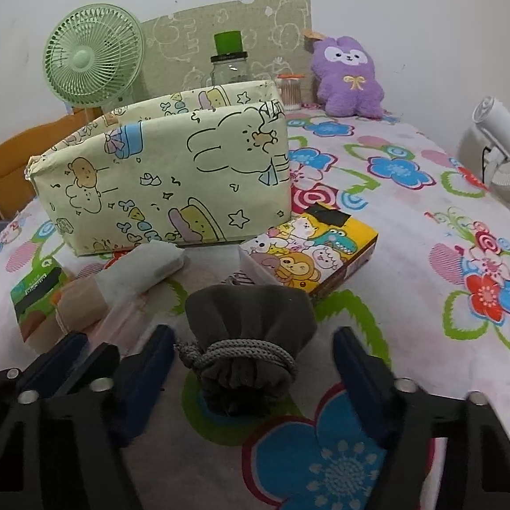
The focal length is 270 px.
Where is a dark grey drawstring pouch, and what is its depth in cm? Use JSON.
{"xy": [247, 333], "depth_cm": 10.3}
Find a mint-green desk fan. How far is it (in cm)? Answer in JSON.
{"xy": [93, 55], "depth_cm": 30.3}
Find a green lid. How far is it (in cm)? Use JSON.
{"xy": [228, 42], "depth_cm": 38.0}
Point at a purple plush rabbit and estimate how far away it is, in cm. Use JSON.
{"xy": [346, 77], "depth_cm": 41.0}
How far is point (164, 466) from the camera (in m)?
0.092
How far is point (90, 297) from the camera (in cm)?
13.9
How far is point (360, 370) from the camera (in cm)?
8.1
